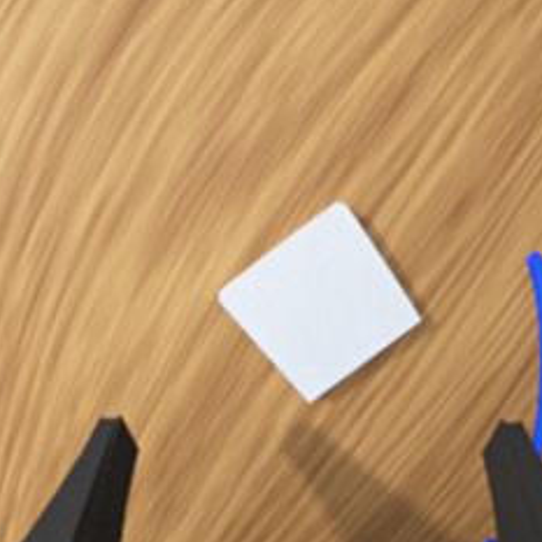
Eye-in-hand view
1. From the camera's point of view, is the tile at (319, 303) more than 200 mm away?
no
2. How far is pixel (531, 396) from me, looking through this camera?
189 mm
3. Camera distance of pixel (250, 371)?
168 mm
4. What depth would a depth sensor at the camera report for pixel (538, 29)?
147 mm
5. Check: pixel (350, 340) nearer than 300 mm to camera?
yes
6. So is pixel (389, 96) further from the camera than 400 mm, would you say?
no
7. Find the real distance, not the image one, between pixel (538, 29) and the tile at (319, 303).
137 mm
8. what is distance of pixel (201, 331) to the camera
162 mm
